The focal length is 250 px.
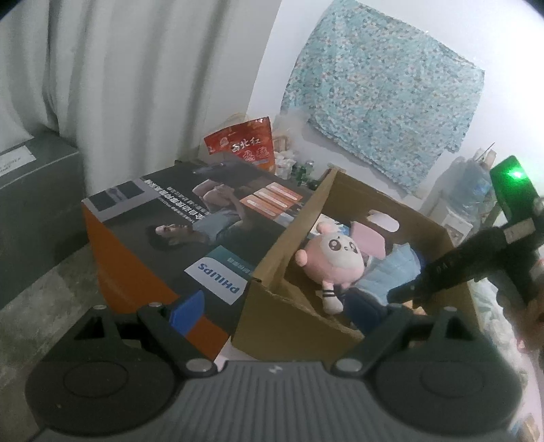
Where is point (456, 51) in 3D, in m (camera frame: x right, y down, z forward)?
(1.272, -1.307, 1.126)

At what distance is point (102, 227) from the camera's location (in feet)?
1.184

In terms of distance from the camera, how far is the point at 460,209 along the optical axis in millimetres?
1518

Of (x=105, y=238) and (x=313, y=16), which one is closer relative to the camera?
(x=105, y=238)

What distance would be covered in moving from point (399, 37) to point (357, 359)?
2.007 metres

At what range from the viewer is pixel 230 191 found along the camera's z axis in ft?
1.791

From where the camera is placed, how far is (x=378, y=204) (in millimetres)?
496

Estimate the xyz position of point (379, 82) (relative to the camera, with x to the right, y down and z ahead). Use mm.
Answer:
(719, -1071, 1481)

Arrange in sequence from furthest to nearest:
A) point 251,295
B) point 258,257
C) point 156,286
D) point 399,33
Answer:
point 399,33 > point 258,257 > point 156,286 > point 251,295

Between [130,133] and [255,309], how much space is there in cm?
90.4

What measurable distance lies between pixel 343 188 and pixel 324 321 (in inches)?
15.03

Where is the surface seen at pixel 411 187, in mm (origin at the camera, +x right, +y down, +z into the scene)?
(1046, -365, 1788)

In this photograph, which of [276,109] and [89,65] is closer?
[89,65]

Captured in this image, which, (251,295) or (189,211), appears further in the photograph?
(189,211)

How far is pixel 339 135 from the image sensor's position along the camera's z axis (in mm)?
1770

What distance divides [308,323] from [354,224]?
35.6 cm

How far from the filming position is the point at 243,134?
1.367m

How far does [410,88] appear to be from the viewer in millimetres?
1422

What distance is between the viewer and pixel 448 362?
0.053m

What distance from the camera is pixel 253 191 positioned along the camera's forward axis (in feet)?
1.905

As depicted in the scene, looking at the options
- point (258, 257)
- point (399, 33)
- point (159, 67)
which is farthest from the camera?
point (399, 33)

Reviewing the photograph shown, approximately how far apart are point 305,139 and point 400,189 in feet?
2.739

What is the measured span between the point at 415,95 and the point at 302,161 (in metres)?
1.029
